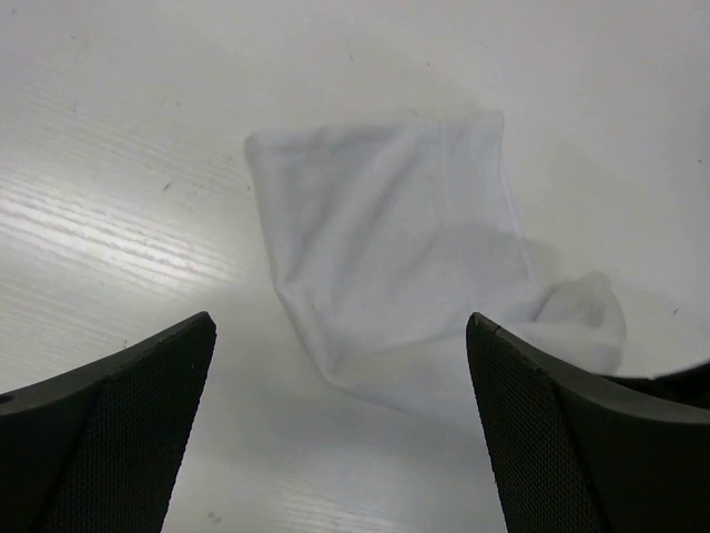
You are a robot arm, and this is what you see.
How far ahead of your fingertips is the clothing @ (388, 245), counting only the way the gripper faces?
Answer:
136 mm
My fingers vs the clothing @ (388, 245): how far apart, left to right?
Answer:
right by 30 mm
